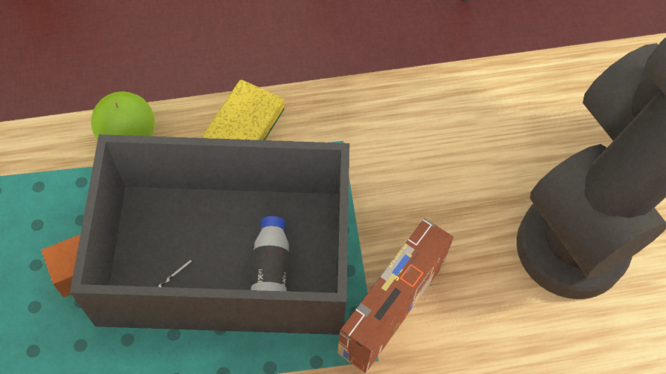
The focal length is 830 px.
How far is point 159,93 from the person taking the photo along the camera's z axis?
206.5 centimetres

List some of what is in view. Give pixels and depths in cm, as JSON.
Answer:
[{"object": "bottle", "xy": [270, 256], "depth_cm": 100.1}, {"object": "sponge", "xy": [246, 114], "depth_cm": 111.5}, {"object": "box", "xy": [394, 295], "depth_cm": 93.1}]

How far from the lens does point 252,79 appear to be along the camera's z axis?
6.860 ft

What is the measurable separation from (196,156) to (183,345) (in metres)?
0.229

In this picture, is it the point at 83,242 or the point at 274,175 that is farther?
the point at 274,175

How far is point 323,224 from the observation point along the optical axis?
1.070m

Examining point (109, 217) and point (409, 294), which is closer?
point (409, 294)

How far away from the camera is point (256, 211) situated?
107.6 cm

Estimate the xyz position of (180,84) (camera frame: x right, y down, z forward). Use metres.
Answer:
(-0.383, -0.258, 2.078)

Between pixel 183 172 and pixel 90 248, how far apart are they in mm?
166

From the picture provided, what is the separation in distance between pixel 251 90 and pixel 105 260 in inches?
12.02

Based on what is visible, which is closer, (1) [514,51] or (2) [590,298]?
(2) [590,298]

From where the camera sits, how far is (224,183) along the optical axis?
3.520 ft

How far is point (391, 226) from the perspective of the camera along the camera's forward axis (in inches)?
42.34

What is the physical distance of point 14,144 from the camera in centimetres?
111.8

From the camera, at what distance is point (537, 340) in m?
1.010

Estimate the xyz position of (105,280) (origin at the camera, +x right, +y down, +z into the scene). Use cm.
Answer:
(-27.6, 11.4, 100.7)

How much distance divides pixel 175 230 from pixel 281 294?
0.737 feet
